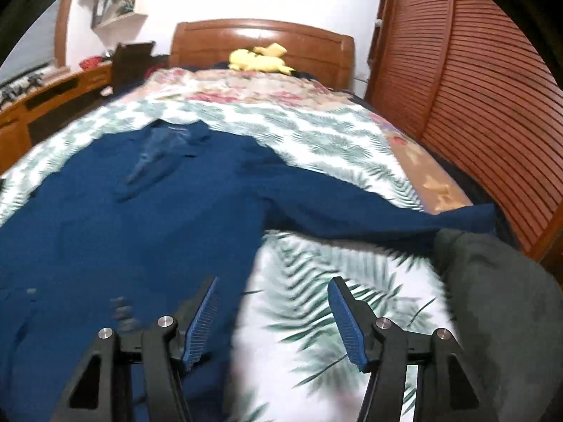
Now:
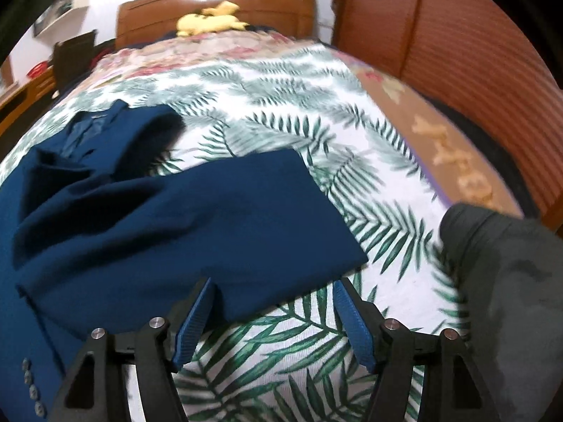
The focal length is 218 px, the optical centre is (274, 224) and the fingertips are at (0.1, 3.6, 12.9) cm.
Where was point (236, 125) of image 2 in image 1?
[304, 168]
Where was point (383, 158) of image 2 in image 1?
[400, 203]
